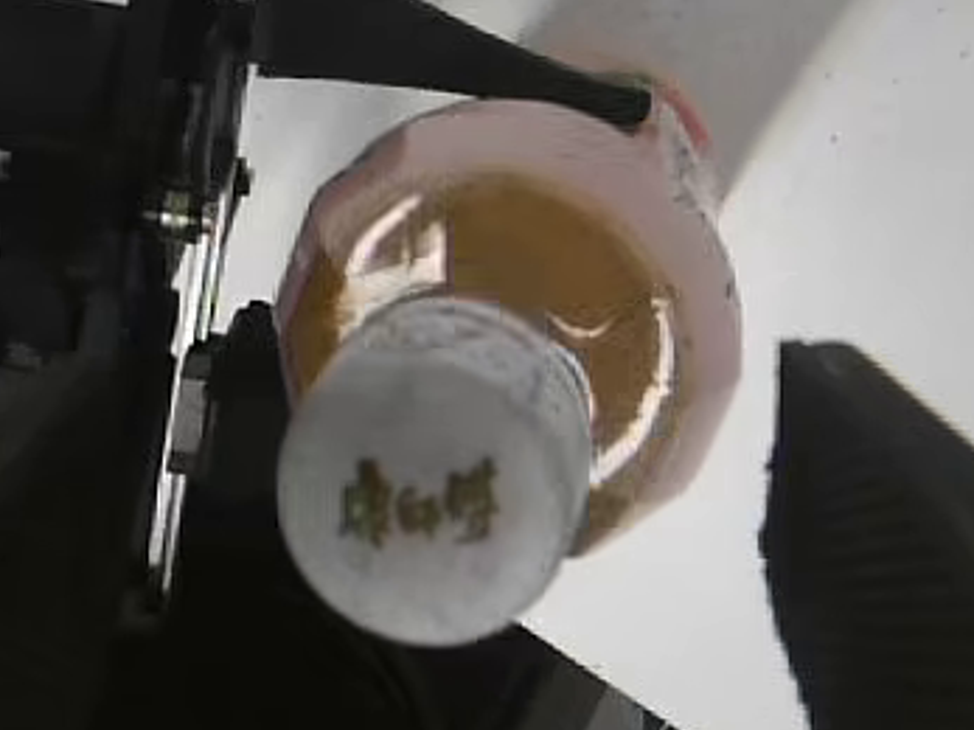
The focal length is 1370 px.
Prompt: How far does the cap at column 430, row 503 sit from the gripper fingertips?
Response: 0.009 metres

